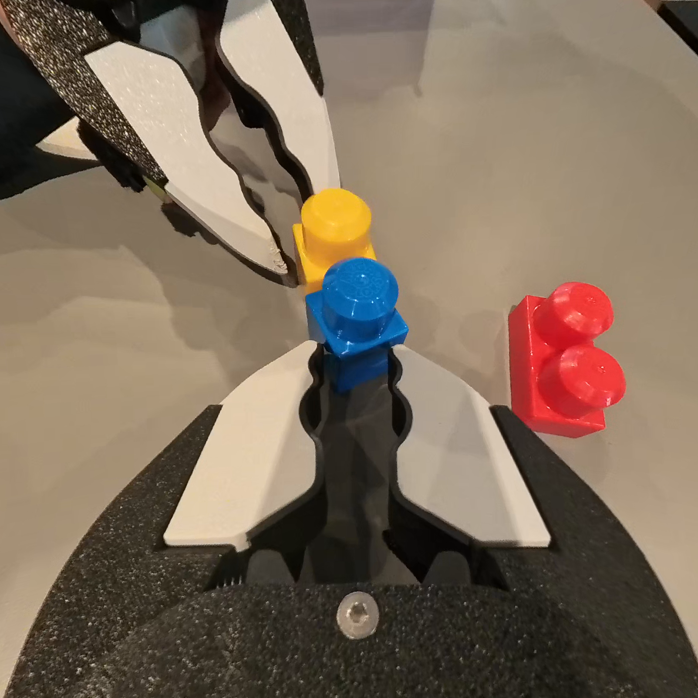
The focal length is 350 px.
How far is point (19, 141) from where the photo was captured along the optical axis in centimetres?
19.5

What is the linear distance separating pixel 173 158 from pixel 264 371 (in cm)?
9.1

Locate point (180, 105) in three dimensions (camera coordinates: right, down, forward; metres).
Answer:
(-0.060, -0.086, 0.136)

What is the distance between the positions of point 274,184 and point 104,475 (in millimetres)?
179

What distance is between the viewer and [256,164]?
230mm

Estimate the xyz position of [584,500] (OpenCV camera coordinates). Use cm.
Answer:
(4.6, 3.0, 6.5)

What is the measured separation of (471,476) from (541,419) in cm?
9.2

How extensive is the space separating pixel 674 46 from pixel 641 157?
0.177 metres

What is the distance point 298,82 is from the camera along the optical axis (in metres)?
0.149

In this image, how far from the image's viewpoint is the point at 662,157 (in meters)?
0.259

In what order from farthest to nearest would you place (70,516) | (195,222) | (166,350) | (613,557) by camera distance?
1. (195,222)
2. (166,350)
3. (70,516)
4. (613,557)

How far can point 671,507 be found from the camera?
0.481ft

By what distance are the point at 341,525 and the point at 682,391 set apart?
185 millimetres

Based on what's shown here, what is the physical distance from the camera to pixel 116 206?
207mm

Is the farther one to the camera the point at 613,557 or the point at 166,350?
the point at 166,350

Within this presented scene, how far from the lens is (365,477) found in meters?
0.147

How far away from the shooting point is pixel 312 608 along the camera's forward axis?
0.046 meters

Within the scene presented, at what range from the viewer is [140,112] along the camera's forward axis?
13.2 centimetres

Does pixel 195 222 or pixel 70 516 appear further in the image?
pixel 195 222

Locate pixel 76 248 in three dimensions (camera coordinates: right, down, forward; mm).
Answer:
(-142, -50, 192)

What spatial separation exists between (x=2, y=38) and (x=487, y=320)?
25.4 cm

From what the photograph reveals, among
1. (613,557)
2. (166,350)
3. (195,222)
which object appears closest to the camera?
(613,557)
